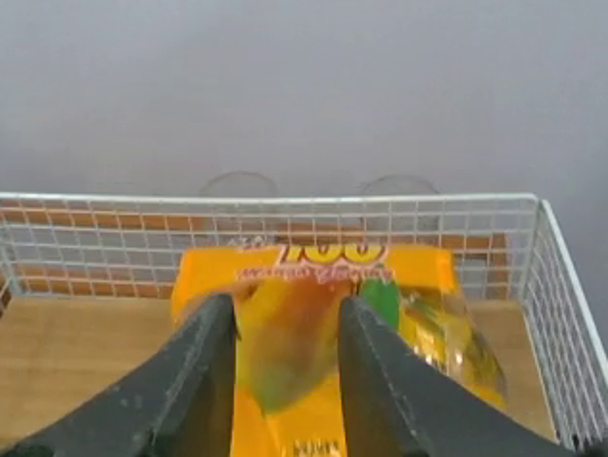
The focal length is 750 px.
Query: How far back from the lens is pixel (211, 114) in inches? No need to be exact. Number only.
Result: 25
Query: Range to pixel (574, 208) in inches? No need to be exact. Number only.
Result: 25
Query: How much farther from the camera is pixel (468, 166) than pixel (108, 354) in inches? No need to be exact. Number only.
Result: 9
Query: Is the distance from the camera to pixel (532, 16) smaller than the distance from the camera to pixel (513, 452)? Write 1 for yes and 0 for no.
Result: 0
